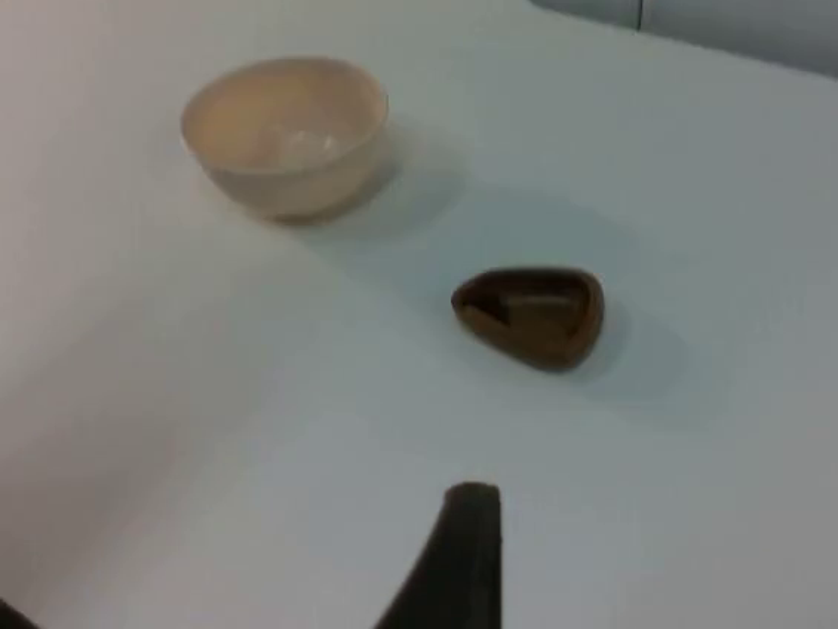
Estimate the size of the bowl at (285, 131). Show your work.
Actual size: about 13.7 cm
Edges: (184, 138), (378, 138)
Size in the image = 378 - 184 = 194 px
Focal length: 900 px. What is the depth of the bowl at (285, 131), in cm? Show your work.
Distance from the camera = focal length * actual size / size in the image = 900 * 13.7 / 194 = 63.6 cm
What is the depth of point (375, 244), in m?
0.64
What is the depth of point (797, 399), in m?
0.52
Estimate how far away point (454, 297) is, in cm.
57.2
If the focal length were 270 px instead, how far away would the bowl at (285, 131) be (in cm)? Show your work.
Distance from the camera = focal length * actual size / size in the image = 270 * 13.7 / 194 = 19.1 cm
